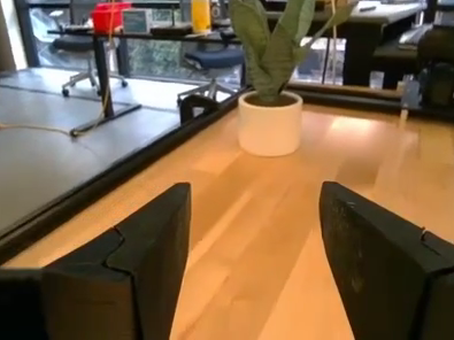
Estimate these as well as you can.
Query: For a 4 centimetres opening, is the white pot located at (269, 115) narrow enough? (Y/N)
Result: N.
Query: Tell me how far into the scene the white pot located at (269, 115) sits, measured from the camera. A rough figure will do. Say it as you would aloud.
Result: Fifty-two centimetres.
